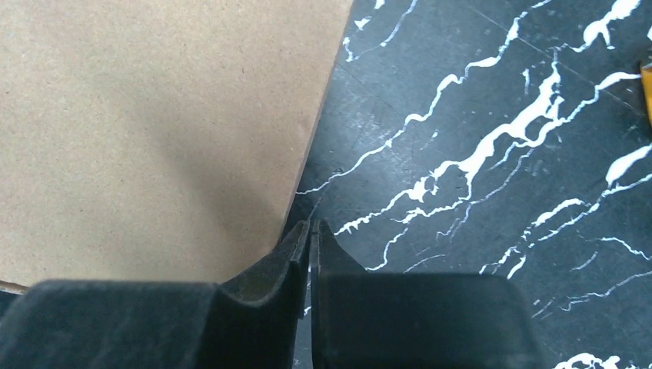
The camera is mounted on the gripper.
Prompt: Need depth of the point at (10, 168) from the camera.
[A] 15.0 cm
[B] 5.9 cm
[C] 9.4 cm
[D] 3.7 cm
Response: [A]

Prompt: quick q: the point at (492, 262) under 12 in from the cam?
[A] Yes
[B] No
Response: [A]

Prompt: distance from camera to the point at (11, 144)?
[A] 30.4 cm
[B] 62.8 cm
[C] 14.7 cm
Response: [C]

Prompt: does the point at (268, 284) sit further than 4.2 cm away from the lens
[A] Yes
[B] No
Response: [A]

